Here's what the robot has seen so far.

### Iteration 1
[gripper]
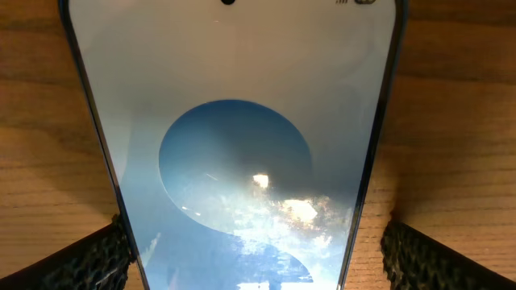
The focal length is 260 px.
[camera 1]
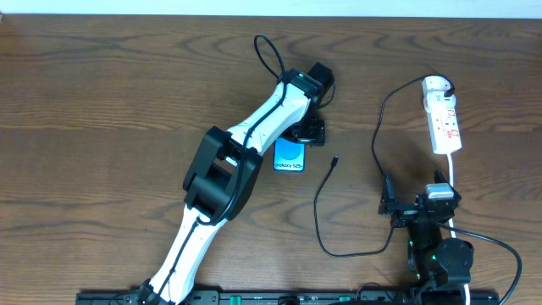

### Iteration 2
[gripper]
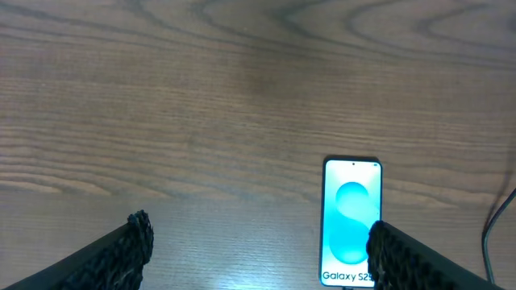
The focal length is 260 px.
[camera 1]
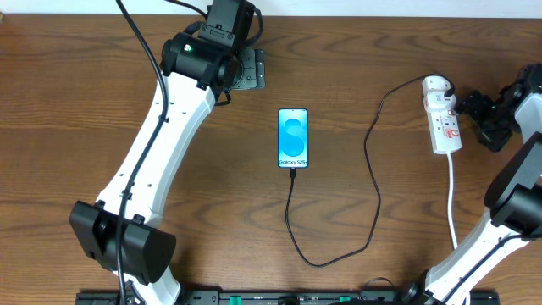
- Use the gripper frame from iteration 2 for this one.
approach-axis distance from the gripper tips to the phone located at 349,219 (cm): 18.2
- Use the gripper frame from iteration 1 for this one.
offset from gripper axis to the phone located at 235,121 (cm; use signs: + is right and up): (-0.6, +4.7)
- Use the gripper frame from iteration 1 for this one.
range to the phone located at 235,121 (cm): 7.1
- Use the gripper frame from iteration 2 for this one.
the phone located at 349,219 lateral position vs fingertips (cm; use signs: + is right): +11.2
